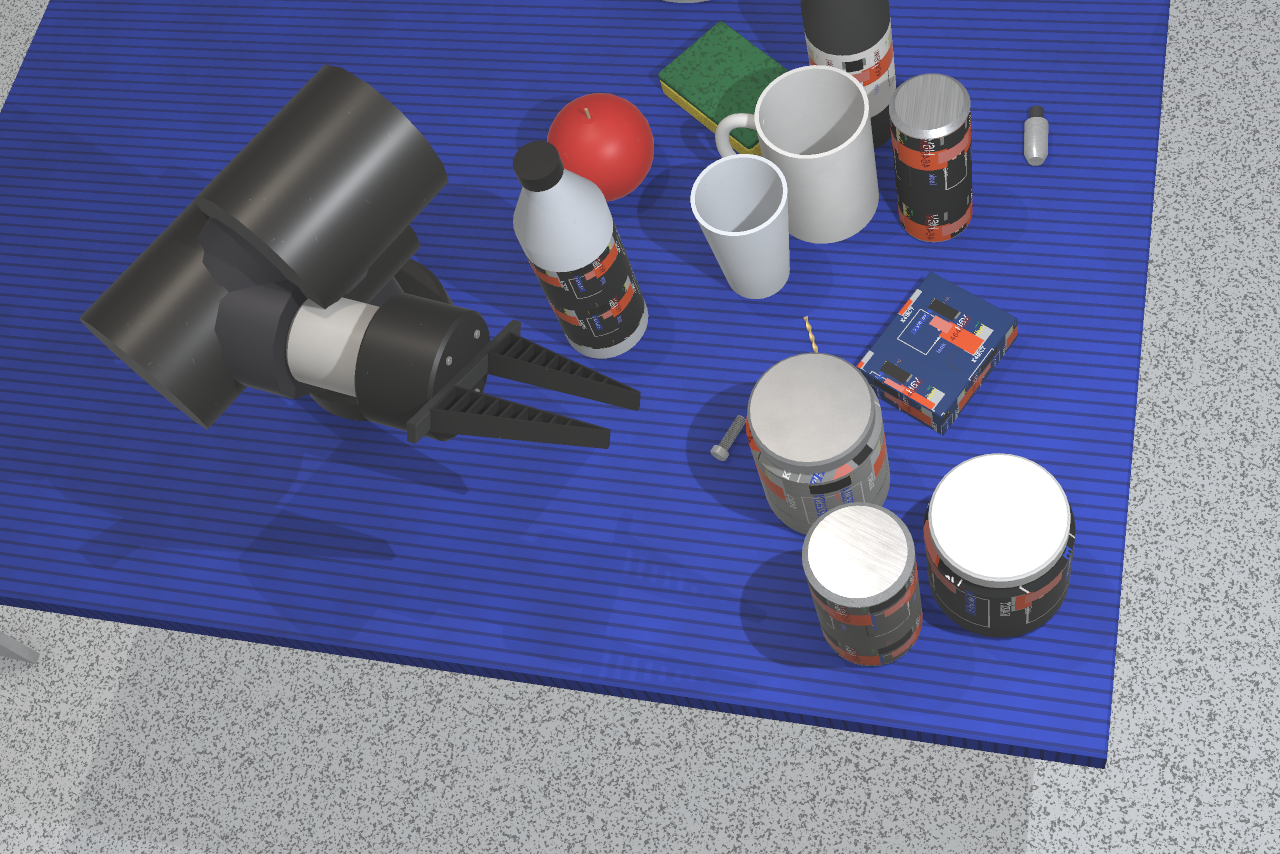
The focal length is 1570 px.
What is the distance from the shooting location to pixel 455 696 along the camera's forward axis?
185.4cm

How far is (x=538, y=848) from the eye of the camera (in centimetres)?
175.5

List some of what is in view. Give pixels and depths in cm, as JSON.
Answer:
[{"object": "mug", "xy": [812, 126], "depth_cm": 115.6}, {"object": "bottle", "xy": [577, 254], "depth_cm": 103.1}]

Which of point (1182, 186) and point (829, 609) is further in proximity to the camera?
point (1182, 186)

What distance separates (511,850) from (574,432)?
1039mm

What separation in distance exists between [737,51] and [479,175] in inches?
8.86

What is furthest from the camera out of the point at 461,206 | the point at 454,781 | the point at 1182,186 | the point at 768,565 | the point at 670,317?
the point at 1182,186

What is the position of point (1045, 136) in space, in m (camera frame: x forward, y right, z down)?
(1.145, 0.295, -0.212)

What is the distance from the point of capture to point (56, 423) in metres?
1.227

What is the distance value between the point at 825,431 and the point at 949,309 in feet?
0.573

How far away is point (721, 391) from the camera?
112.3 centimetres

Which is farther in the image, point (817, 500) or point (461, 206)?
point (461, 206)

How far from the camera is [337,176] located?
2.830ft

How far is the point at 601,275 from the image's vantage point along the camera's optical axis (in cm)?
106.3

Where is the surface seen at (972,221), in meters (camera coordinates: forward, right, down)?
(1.143, 0.242, -0.149)

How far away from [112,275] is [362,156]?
498mm

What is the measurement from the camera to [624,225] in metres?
1.202

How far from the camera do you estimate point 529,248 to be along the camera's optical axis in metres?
1.034
